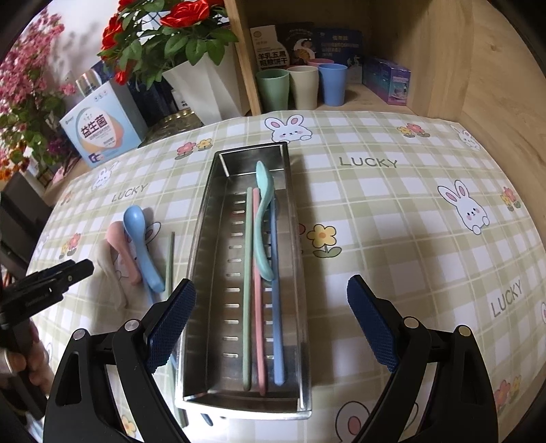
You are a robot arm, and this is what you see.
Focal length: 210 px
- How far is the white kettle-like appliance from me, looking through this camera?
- not in this picture
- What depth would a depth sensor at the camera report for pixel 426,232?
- 192 mm
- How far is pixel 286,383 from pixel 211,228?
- 166 mm
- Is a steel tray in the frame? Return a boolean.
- true
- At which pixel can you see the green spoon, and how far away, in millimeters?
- 264,204, 220 mm
